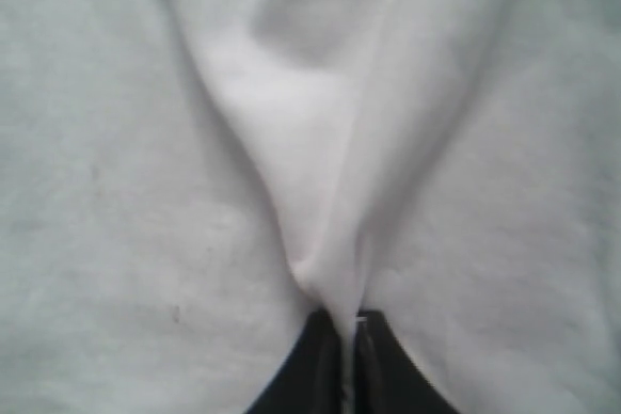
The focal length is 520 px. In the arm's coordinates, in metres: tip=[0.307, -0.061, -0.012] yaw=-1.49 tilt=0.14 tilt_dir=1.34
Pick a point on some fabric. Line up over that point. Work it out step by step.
Fabric: pixel (454, 148)
Where the gripper would land: (350, 331)
Offset right in the picture ≈ 0.022 m
Offset up in the picture ≈ 0.045 m
Picture right, in the arm's axes = (cos(yaw), sin(yaw)) = (cos(-1.49), sin(-1.49)) = (0.081, -0.997)
Picture up, in the arm's axes = (-sin(yaw), cos(yaw)) = (0.997, 0.081)
Move = offset right × picture right + offset up × picture up = 0.022 × (0.081, -0.997) + 0.045 × (0.997, 0.081) = (0.047, -0.018) m
Target = tip + move = (0.307, -0.061) + (0.047, -0.018) = (0.354, -0.079) m
Distance to move = √(0.047² + (-0.018)²) = 0.050 m
Lined up to begin with (within 0.02 m)? 0.050 ≥ 0.02, so no
